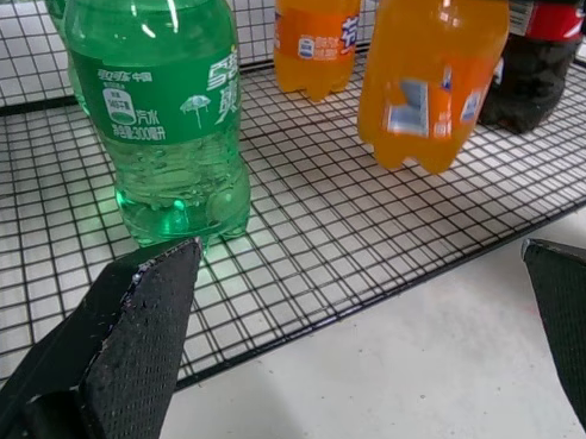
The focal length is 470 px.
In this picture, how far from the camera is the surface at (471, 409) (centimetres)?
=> 17.1 centimetres.
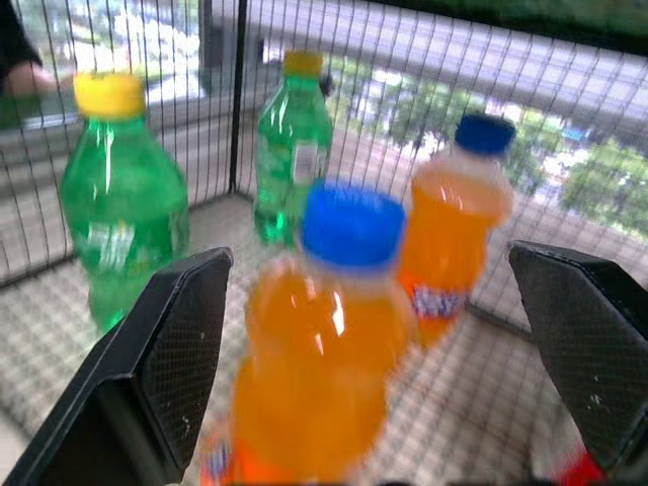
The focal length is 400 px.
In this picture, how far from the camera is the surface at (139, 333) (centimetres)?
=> 6.3 centimetres.
